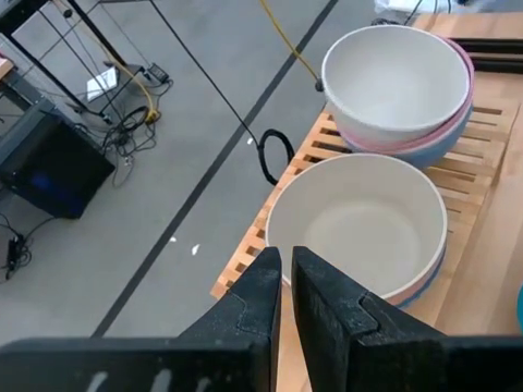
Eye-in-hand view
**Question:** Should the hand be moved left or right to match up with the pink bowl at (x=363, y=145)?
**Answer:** Right.

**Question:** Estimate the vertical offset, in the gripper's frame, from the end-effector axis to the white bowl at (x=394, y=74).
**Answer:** 5.3 cm up.

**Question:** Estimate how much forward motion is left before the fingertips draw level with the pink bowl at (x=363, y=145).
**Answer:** 28.2 cm.

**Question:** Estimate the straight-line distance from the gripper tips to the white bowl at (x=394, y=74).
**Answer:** 36.8 cm.

